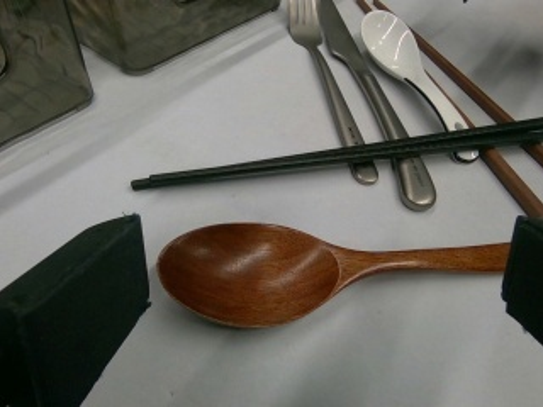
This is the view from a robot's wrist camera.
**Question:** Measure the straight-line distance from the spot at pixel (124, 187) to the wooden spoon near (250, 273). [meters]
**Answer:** That's roughly 0.077 m.

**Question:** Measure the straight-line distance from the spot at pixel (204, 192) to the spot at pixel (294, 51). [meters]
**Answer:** That's roughly 0.141 m.

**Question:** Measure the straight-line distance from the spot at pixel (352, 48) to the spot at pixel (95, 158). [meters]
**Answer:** That's roughly 0.186 m.

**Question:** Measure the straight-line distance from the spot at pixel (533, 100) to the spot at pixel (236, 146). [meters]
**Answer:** That's roughly 0.222 m.

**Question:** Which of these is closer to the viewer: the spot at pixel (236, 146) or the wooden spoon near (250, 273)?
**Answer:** I'd say the wooden spoon near (250, 273).

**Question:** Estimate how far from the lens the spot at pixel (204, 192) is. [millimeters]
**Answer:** I'd estimate 172 mm.

